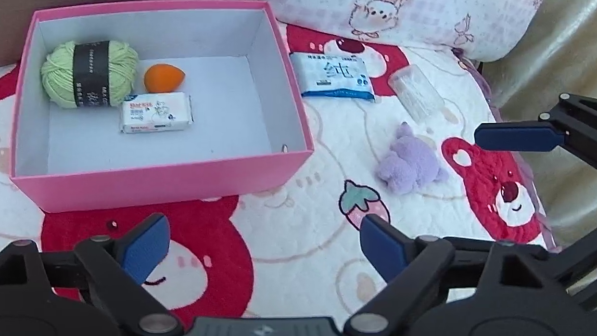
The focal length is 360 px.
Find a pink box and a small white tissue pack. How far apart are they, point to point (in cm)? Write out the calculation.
Pink box: pixel (171, 178), depth ≈ 32.3 cm
Small white tissue pack: pixel (156, 113), depth ≈ 41.1 cm
Offset in the image plane ≈ 7.7 cm
Depth offset = 41.1 − 32.3 = 8.8 cm
Total distance = √(offset in the image plane² + depth offset²) = √(7.7² + 8.8²) = 11.7 cm
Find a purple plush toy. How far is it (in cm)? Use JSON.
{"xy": [411, 162], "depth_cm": 45.4}
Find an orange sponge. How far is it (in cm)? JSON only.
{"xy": [163, 78], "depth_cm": 42.5}
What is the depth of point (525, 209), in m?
0.491
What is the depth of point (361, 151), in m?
0.483
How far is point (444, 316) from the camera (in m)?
0.054
